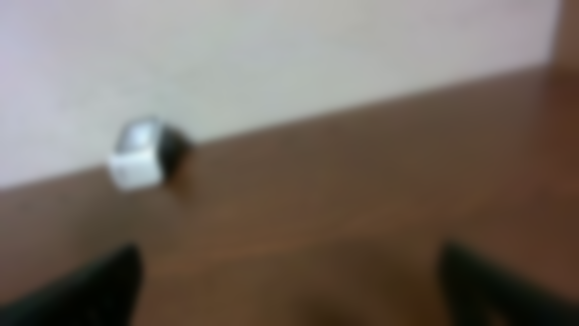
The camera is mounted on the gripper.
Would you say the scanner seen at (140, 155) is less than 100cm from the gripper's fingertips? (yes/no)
Yes.
